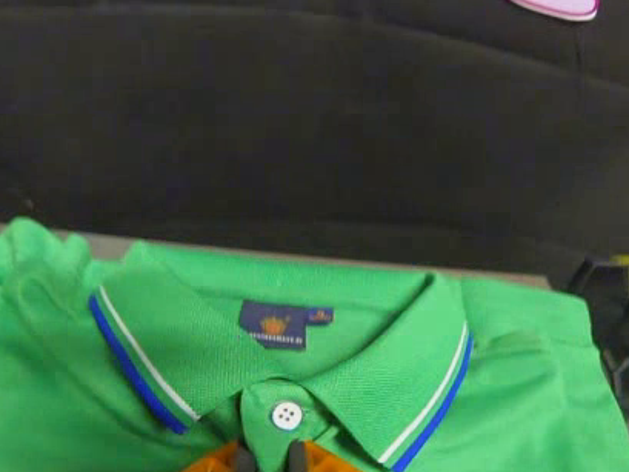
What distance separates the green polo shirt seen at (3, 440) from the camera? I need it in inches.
Approx. 5.3 inches.
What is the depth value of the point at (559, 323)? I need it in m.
Approx. 0.216 meters.
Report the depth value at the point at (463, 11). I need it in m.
Approx. 0.591 meters.
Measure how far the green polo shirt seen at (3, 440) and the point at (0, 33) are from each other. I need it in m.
Approx. 0.647 meters.
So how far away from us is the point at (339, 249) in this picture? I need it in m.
Approx. 0.846 meters.
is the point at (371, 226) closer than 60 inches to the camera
Yes.
